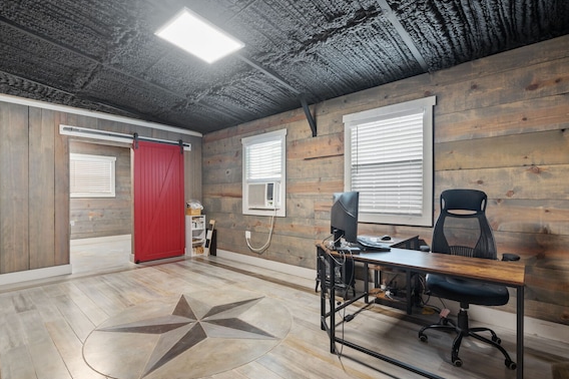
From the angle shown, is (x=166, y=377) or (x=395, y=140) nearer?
(x=166, y=377)

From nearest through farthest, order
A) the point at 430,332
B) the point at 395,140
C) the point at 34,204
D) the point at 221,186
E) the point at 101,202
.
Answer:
the point at 430,332 < the point at 395,140 < the point at 34,204 < the point at 221,186 < the point at 101,202

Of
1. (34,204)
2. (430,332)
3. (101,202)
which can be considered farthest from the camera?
(101,202)

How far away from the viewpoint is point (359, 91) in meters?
3.43

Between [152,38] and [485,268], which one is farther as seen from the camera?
[152,38]

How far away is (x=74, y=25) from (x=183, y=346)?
2.77 metres

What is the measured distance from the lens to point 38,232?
408 cm

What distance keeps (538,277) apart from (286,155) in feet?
10.3

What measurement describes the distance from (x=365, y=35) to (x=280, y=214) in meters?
2.67

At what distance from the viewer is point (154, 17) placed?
2222mm

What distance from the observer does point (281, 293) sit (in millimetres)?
3361

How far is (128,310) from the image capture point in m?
2.92

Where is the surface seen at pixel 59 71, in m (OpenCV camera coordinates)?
(-2.52, -1.32, 3.18)

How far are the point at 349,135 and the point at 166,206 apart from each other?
3704 millimetres

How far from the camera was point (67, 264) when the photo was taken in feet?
14.1

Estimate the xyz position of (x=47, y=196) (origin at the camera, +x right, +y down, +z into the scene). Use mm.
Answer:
(-3498, 97, 4174)

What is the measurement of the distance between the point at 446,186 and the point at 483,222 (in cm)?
61

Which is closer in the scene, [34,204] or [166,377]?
[166,377]

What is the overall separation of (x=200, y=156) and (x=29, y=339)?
13.4ft

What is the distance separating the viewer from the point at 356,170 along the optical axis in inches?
135

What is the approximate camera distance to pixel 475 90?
2.61 m

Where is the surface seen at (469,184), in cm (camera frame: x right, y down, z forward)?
(176, -4, 262)

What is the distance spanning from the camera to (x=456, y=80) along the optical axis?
8.92ft
